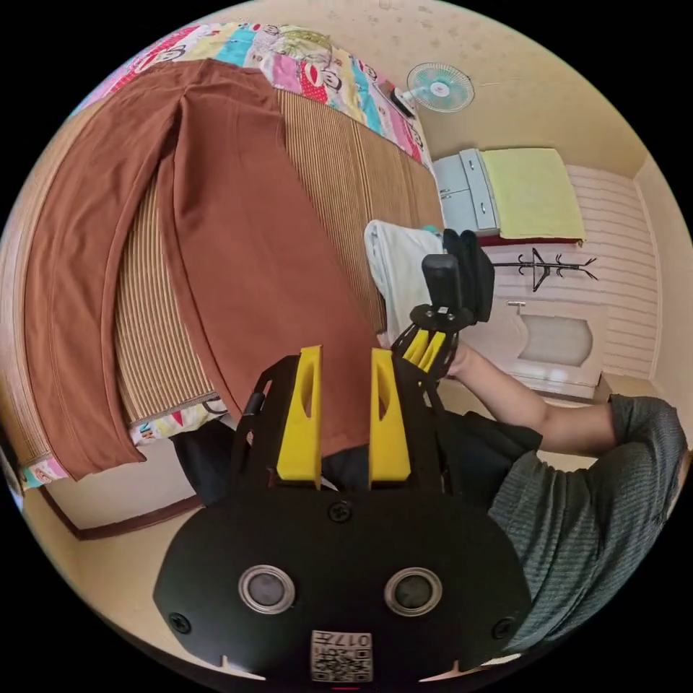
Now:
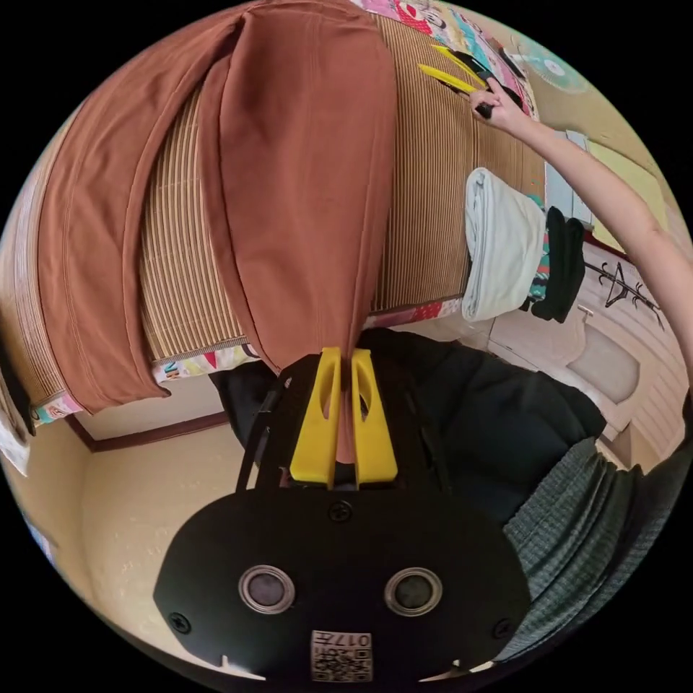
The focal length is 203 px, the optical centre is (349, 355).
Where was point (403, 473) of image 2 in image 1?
on the gripper
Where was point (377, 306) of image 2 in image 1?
hidden
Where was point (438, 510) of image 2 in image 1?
on the gripper
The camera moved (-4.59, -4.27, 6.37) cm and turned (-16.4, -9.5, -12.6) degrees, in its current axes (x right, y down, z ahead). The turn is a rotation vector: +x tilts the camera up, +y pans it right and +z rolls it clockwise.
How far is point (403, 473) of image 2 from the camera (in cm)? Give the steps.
Same point in image 1: it moves with the camera, so can't triangulate
Estimated depth ≈ 6.2 cm
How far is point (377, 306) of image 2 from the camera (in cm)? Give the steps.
Same point in image 1: hidden, so can't triangulate
Estimated depth ≈ 29.5 cm
